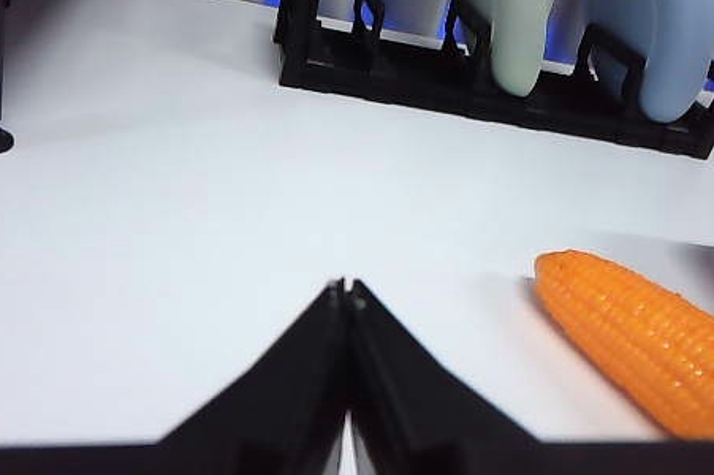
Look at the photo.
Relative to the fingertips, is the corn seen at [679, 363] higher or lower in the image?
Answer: lower
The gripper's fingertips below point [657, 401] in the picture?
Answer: no
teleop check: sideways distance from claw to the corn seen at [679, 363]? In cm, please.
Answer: right by 14.0 cm
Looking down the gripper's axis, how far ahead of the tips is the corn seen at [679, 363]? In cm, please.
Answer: roughly 14.0 cm
